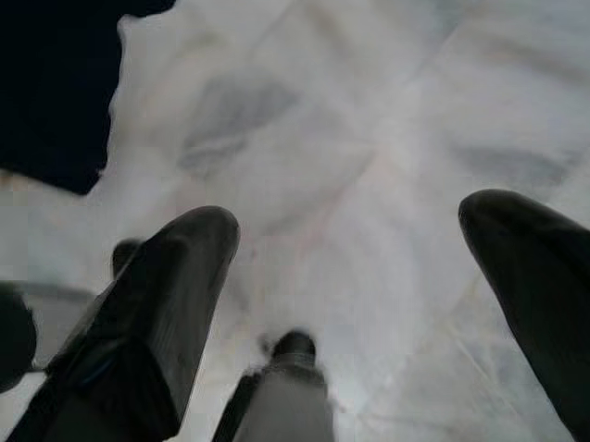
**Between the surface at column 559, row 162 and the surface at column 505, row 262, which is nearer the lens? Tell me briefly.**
The surface at column 505, row 262.

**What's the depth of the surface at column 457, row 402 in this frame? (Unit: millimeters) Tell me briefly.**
About 603 mm.

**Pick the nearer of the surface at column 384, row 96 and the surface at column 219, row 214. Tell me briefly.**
The nearer one is the surface at column 219, row 214.

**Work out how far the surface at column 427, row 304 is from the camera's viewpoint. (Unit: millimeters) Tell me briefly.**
I'd estimate 624 mm.

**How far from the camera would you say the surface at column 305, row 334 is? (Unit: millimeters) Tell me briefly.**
I'd say 620 mm.

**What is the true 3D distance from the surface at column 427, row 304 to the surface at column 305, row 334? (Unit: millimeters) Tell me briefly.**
My estimate is 210 mm.

